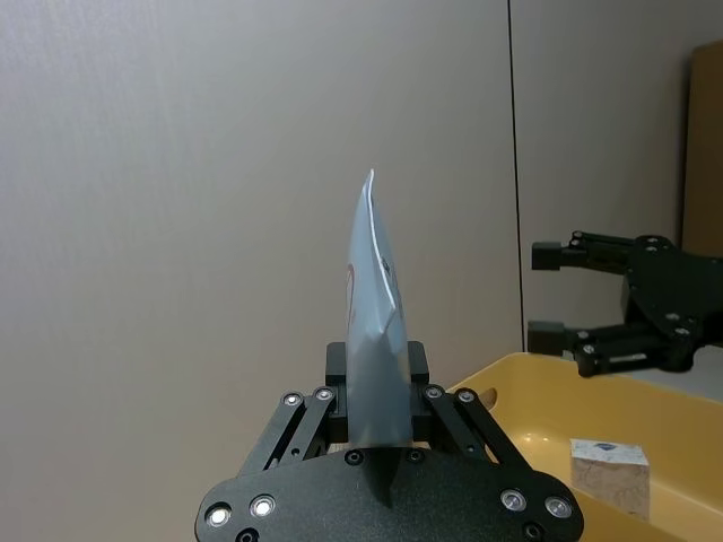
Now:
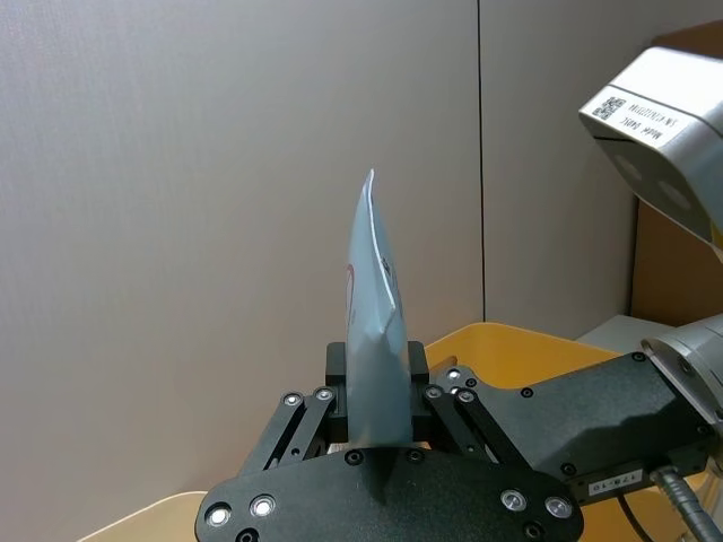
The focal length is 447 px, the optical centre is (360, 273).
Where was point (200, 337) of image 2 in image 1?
[239, 384]
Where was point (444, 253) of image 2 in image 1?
[481, 285]
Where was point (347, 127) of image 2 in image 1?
[381, 165]
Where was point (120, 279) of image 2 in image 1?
[161, 332]
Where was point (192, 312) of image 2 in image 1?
[231, 360]
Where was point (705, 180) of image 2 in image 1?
out of view
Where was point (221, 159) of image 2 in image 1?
[258, 207]
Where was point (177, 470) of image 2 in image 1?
hidden
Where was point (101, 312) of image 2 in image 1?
[143, 365]
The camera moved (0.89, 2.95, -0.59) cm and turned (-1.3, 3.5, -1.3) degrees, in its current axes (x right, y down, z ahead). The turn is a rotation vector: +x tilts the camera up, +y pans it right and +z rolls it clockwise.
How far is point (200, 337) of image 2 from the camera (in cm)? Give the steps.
Match in image 1: (239, 384)
Lens distortion: small
With the camera's turn undone = (239, 384) rotated by (1.3, -3.5, 1.3) degrees = (207, 372)
Disparity in y = 372 − 337 = 35 px
Pixels from centre = 372 − 273 = 99 px
Depth = (focal length × move down − pixels from centre × move ahead) ÷ disparity = (447 × 2.95 − 99 × (-0.59)) ÷ 35 = (1318.65 − (-58.41)) ÷ 35 = 1377.06 ÷ 35 = 39.3 cm
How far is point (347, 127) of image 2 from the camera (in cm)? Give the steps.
Match in image 1: (381, 165)
Lens distortion: small
With the camera's turn undone = (381, 165) rotated by (1.3, -3.5, 1.3) degrees = (356, 155)
Disparity in y = 155 − 127 = 28 px
Pixels from centre = 155 − 273 = -118 px
Depth = (focal length × move down − pixels from centre × move ahead) ÷ disparity = (447 × 2.95 − (-118) × (-0.59)) ÷ 28 = (1318.65 − 69.62) ÷ 28 = 1249.03 ÷ 28 = 44.6 cm
